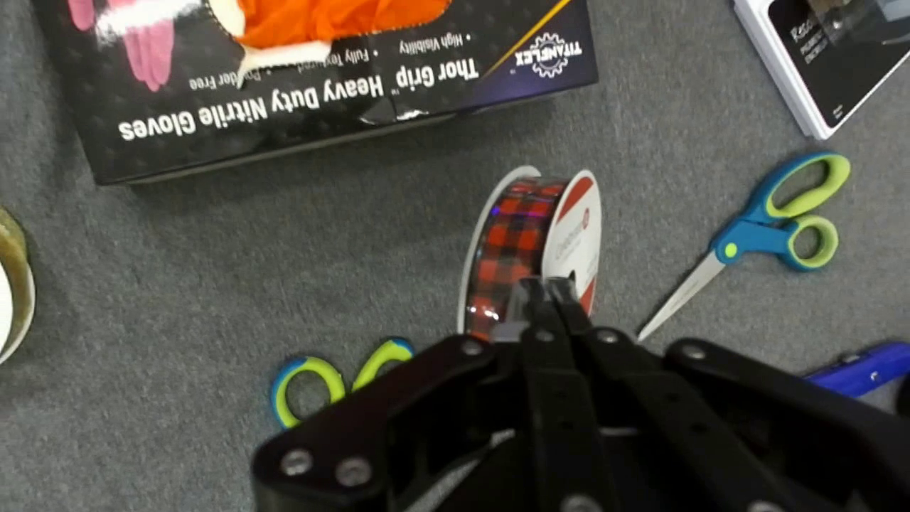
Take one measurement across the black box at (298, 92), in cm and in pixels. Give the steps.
Actual size ~ 21.7 cm
Endpoints: (64, 92), (554, 92)
Size in the image = 554 - 64 = 490 px
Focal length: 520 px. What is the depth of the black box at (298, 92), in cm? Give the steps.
Depth = focal length * actual size / size in the image = 520 * 21.7 / 490 = 23.0 cm
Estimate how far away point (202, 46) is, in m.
0.220
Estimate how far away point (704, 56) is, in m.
0.351
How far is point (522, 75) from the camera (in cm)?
25.7
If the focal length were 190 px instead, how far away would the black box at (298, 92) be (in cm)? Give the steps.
Depth = focal length * actual size / size in the image = 190 * 21.7 / 490 = 8.4 cm
